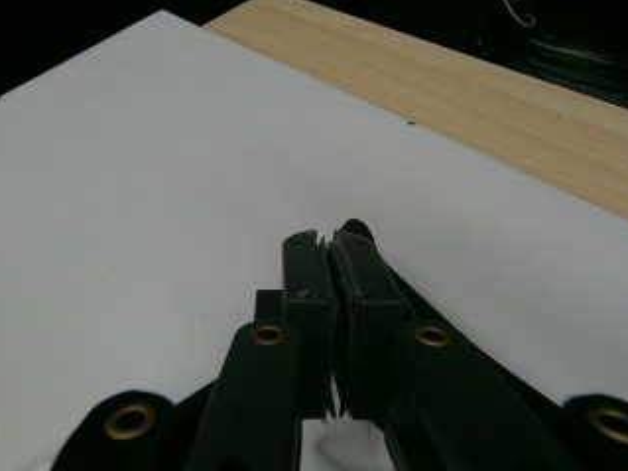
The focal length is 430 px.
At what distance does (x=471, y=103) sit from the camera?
9.63 inches

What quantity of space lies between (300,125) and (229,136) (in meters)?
0.035

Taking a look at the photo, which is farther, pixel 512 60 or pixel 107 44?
pixel 512 60

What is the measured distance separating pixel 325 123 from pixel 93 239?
0.118 meters

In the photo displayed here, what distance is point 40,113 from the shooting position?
22.8cm

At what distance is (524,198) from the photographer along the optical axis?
17.4cm

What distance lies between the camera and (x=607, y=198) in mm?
200

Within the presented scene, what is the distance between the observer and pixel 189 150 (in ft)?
0.660

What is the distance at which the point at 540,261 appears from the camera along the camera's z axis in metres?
0.156

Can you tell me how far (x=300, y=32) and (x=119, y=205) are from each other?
0.194 meters

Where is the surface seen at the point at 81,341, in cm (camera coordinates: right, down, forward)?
(-8.1, 3.7, 14.3)

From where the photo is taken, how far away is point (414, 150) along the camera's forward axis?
19.3 cm

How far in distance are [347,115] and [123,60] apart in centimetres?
15.0

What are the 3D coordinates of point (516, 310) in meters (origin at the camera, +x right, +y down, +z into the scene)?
(0.066, 0.024, 0.145)

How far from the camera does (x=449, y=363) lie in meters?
0.063

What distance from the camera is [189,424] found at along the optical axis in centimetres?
5.9

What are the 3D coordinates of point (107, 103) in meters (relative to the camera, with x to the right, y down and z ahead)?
(-0.115, -0.073, 0.229)

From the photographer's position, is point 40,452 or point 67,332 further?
point 67,332

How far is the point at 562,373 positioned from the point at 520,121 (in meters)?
0.147

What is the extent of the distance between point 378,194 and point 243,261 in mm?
62

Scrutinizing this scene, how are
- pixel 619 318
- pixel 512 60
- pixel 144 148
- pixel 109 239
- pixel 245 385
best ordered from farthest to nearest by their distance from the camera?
1. pixel 512 60
2. pixel 144 148
3. pixel 109 239
4. pixel 619 318
5. pixel 245 385

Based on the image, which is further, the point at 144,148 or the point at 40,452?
the point at 144,148

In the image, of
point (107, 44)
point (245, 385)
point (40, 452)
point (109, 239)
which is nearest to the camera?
point (245, 385)
